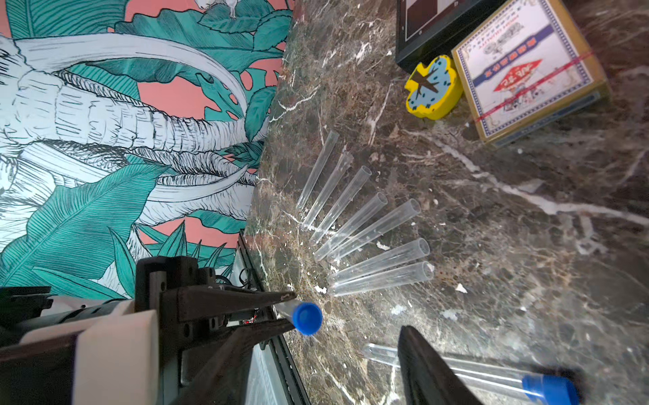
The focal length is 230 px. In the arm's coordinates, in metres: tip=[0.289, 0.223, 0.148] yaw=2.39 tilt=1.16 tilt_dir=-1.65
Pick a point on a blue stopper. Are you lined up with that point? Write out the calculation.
Blue stopper: at (553, 390)
Going straight down, the gripper lands at: (475, 320)
Offset right in the picture ≈ 0.039 m
Offset up in the picture ≈ -0.028 m
Picture right, in the arm's axes = (cos(yaw), sin(yaw)) = (cos(2.39), sin(2.39)) = (-0.731, 0.683)
Picture up, in the arm's axes = (-sin(yaw), cos(yaw)) = (-0.683, -0.731)
Move = offset right × picture right + offset up × picture up = 0.039 × (-0.731, 0.683) + (-0.028) × (-0.683, -0.731) = (-0.009, 0.047) m
New position = tip + move = (0.289, 0.223) + (-0.009, 0.047) = (0.280, 0.270) m
Length of the move = √((-0.009)² + 0.047²) = 0.048 m
Lined up (within 0.02 m)? 0.048 ≥ 0.02, so no
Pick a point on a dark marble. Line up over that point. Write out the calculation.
Dark marble: at (551, 272)
Going straight down, the gripper lands at: (475, 320)
Offset right in the picture ≈ 0.050 m
Offset up in the picture ≈ 0.029 m
Picture right, in the arm's axes = (cos(yaw), sin(yaw)) = (cos(2.39), sin(2.39)) = (-0.731, 0.683)
Picture up, in the arm's axes = (-sin(yaw), cos(yaw)) = (-0.683, -0.731)
Move = offset right × picture right + offset up × picture up = 0.050 × (-0.731, 0.683) + 0.029 × (-0.683, -0.731) = (-0.056, 0.013) m
New position = tip + move = (0.289, 0.223) + (-0.056, 0.013) = (0.233, 0.236) m
Length of the move = √((-0.056)² + 0.013²) = 0.057 m
Already lined up (within 0.02 m)? 0.057 ≥ 0.02, so no
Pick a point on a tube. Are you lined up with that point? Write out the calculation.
Tube: at (363, 173)
Going straight down, the gripper lands at: (475, 320)
Offset right in the picture ≈ -0.091 m
Offset up in the picture ≈ 0.147 m
Picture right, in the arm's axes = (cos(yaw), sin(yaw)) = (cos(2.39), sin(2.39)) = (-0.731, 0.683)
Picture up, in the arm's axes = (-sin(yaw), cos(yaw)) = (-0.683, -0.731)
Move = offset right × picture right + offset up × picture up = -0.091 × (-0.731, 0.683) + 0.147 × (-0.683, -0.731) = (-0.034, -0.170) m
New position = tip + move = (0.289, 0.223) + (-0.034, -0.170) = (0.255, 0.053) m
Length of the move = √((-0.034)² + (-0.170)²) = 0.173 m
Lined up (within 0.02 m)? 0.173 ≥ 0.02, so no
